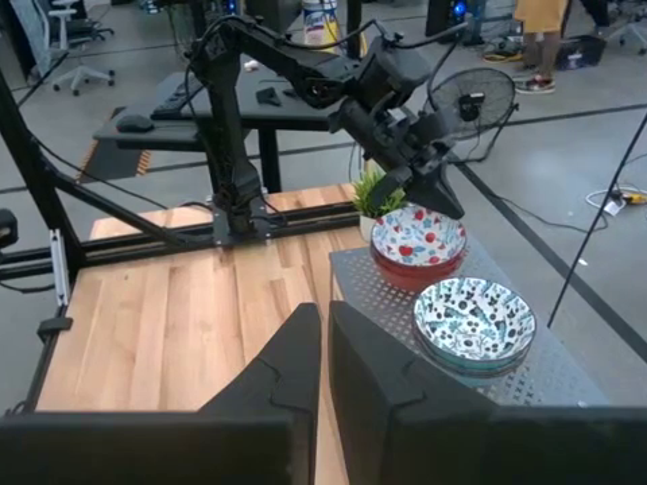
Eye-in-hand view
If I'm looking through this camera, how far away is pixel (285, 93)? 125.0 centimetres
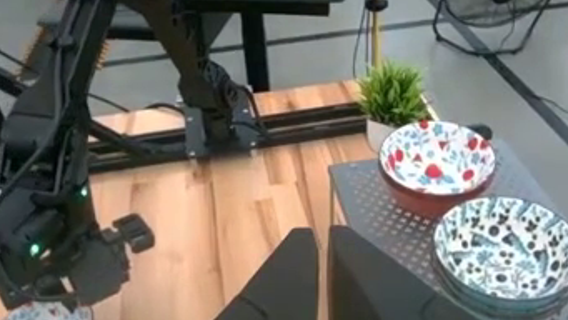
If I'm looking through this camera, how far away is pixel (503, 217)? 50.5 centimetres
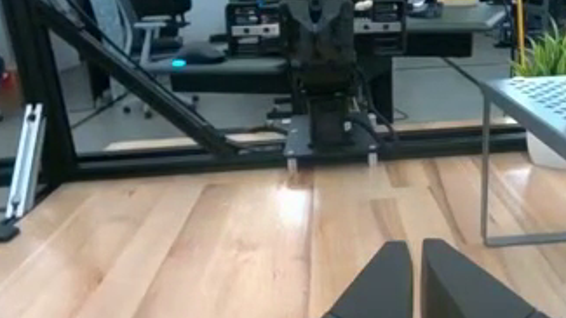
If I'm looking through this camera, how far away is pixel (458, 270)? 8.5 centimetres
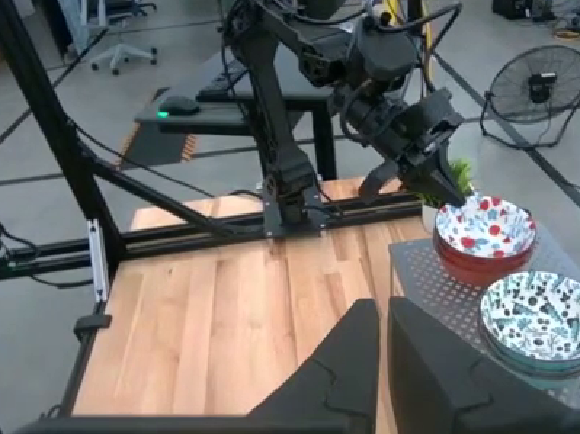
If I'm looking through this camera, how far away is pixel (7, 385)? 182.5 centimetres
